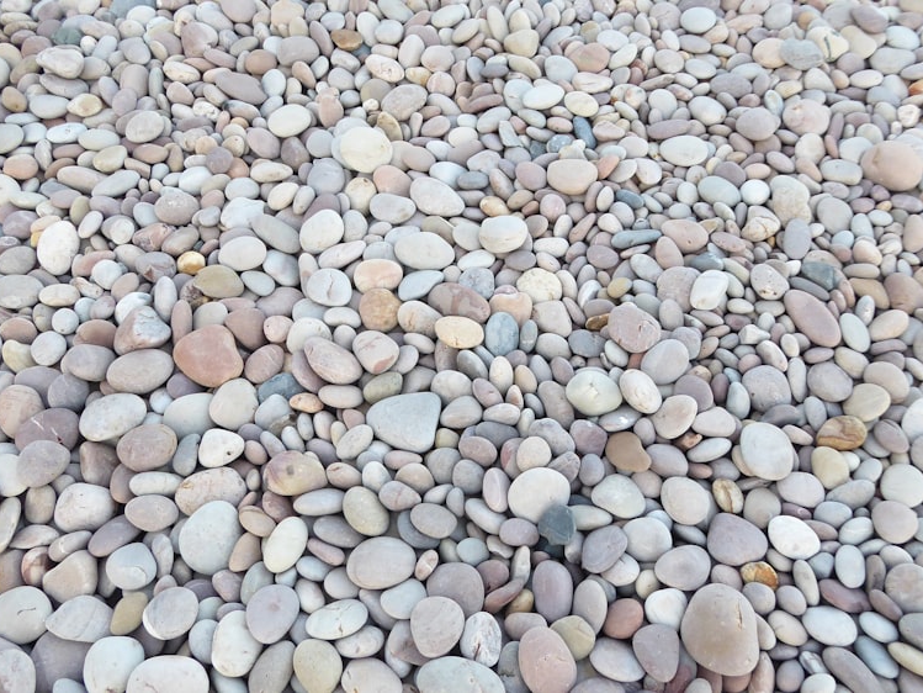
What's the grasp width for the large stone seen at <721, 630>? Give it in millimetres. 50 mm.
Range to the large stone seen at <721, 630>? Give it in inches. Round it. 23 in.
